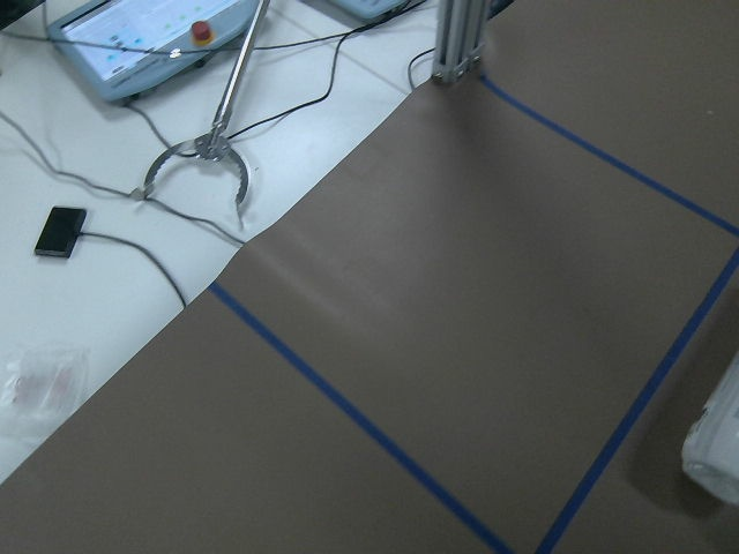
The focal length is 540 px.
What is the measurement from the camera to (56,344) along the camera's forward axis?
0.63 meters

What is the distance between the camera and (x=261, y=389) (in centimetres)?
51.1

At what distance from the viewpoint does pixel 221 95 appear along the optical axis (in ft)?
2.64

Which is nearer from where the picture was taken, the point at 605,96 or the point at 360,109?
the point at 605,96

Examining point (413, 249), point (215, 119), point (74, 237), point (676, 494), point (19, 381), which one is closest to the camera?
point (676, 494)

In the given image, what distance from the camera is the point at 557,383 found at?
0.50m

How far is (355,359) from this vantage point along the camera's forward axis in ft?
1.71

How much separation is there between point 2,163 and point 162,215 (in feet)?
0.84

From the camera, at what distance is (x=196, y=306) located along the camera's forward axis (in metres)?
0.55

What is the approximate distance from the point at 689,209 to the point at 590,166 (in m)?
0.11

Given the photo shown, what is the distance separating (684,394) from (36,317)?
0.71 meters

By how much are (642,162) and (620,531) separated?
1.275 feet

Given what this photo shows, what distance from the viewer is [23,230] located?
70.0 cm

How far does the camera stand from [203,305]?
1.802 ft

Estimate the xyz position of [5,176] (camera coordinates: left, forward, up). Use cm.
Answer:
(50.5, 73.9, 14.3)

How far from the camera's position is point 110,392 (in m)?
0.52

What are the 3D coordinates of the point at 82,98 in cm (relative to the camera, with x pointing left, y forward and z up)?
(43.0, 80.1, 27.1)

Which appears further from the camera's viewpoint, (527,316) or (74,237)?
(74,237)

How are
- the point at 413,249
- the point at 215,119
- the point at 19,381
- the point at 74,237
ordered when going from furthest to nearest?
the point at 215,119 → the point at 74,237 → the point at 19,381 → the point at 413,249

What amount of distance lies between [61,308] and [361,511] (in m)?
0.44

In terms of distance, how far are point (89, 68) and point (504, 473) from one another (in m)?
0.80

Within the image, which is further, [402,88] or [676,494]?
[402,88]

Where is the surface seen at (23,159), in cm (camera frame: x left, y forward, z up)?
(48.6, 75.0, 16.8)
